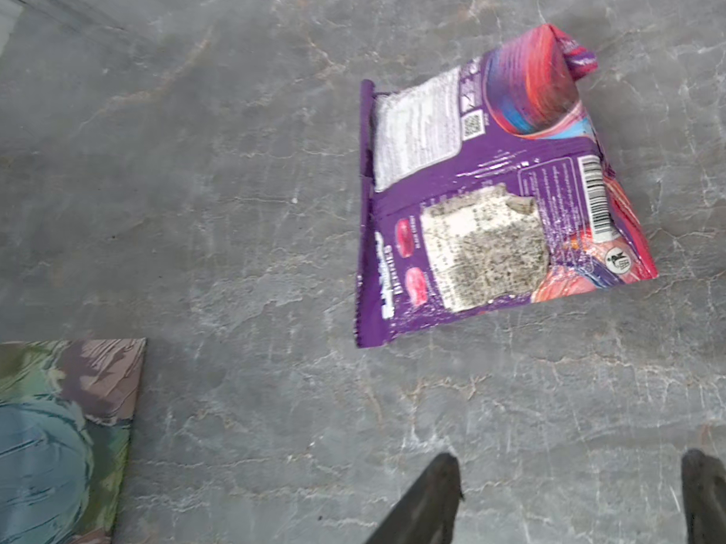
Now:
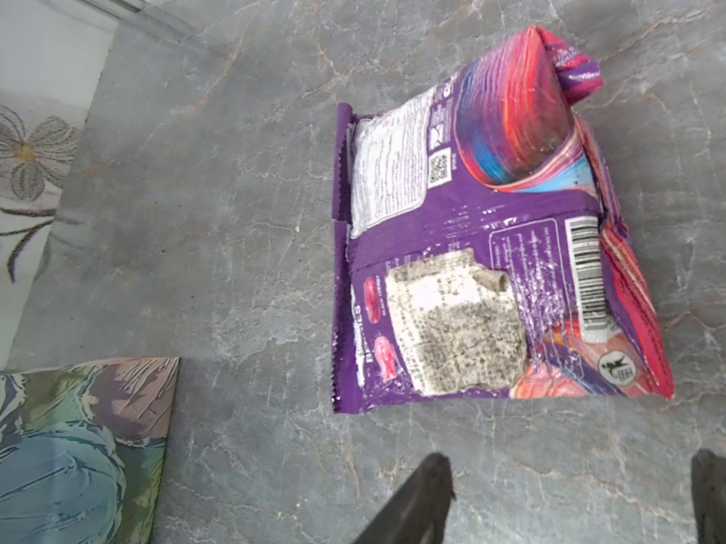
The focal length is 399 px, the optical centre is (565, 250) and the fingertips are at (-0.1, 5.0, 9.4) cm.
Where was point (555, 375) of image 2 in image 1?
[570, 274]
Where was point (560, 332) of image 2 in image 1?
[576, 239]
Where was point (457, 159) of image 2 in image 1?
[489, 117]
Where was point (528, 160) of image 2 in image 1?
[548, 116]
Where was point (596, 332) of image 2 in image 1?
[604, 234]
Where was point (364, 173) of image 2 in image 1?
[392, 136]
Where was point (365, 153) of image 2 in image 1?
[392, 120]
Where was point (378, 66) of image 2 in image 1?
[378, 57]
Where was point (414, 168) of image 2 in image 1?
[447, 127]
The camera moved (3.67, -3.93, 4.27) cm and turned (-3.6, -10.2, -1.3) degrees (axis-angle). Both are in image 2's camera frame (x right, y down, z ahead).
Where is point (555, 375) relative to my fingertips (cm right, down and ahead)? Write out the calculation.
Same point in image 1: (570, 274)
Lens distortion: small
Corrected for the turn = (570, 274) rotated by (3.6, 10.2, 1.3) degrees = (642, 250)
Shift in y = 250 - 375 = -125 px
Pixels from centre = 250 - 250 = 0 px
Depth = (focal length · move down - pixels from centre · move ahead) / shift = (399 · (-3.93) - 0 · 4.27) / (-125) = (-1568.07 - 0) / (-125) = -1568.07 / (-125) = 12.5 cm
Right of the camera ≈ -0.3 cm
Down from the camera ≈ 3.7 cm
From the fingertips = (right, down, depth) - fingertips = (-0.3, 3.7, 12.5) - (-0.1, 5.0, 9.4) = (-0.2, -1.3, 3.1) cm
Would the fingertips close on that exact spot? no
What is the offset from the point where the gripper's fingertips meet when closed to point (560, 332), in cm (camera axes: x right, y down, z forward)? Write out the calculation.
Same point in image 1: (576, 239)
Lens distortion: small
Corrected for the turn = (576, 239) rotated by (3.6, 10.2, 1.3) degrees = (649, 214)
Shift in y = 214 - 332 = -118 px
Pixels from centre = 214 - 250 = -36 px
Depth = (focal length · move down - pixels from centre · move ahead) / shift = (399 · (-3.93) - (-36) · 4.27) / (-118) = (-1568.07 - (-153.72)) / (-118) = -1414.35 / (-118) = 12.0 cm
Right of the camera ≈ -0.1 cm
Down from the camera ≈ 2.3 cm
From the fingertips = (right, down, depth) - fingertips = (-0.1, 2.3, 12.0) - (-0.1, 5.0, 9.4) = (0.0, -2.7, 2.6) cm
Would the fingertips close on that exact spot? no
